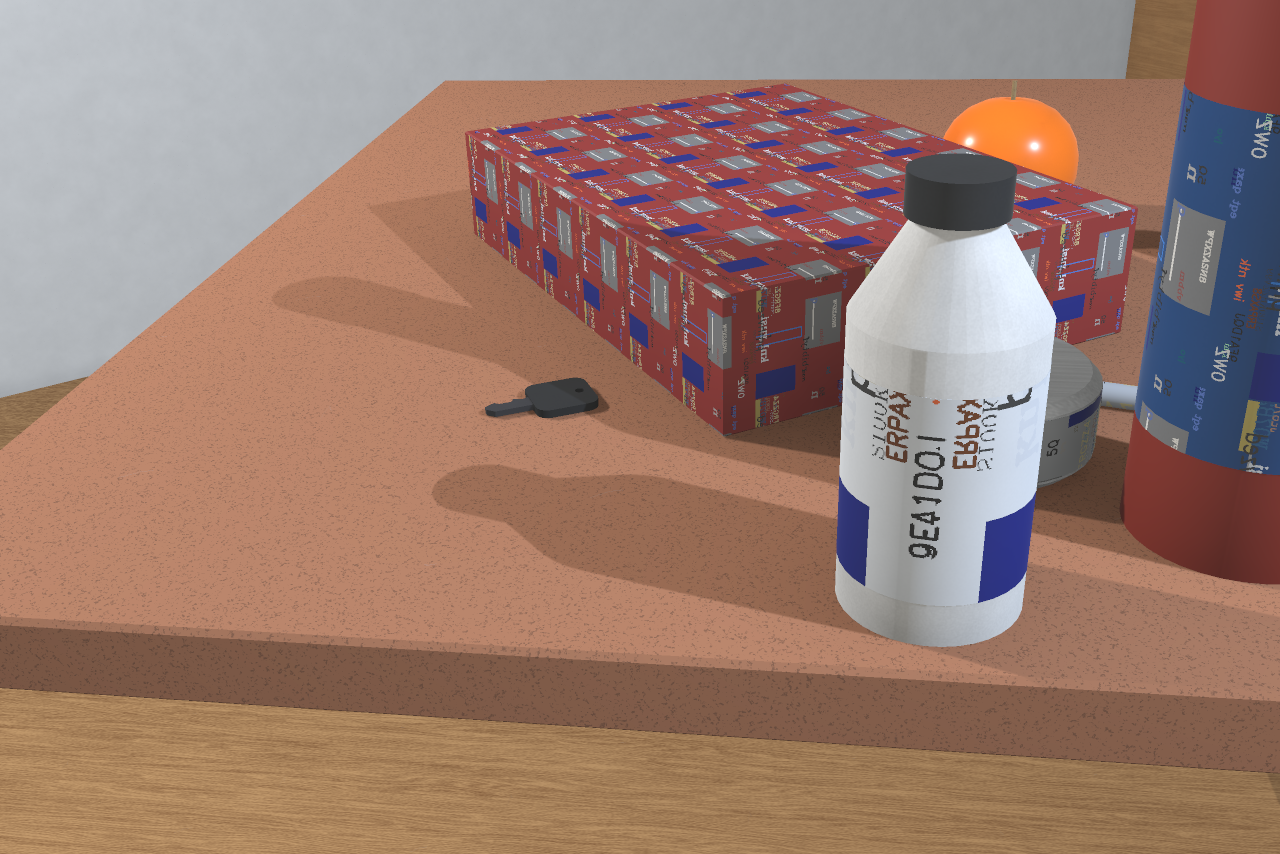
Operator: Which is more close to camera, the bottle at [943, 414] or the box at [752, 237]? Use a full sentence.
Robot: Between the bottle at [943, 414] and the box at [752, 237], the lens is nearest to the bottle.
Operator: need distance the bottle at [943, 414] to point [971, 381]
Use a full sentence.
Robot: The distance from the bottle at [943, 414] to point [971, 381] is 1.2 centimetres.
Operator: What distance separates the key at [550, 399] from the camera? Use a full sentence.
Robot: Seen from the camera, the key at [550, 399] lies at a depth of 55.7 centimetres.
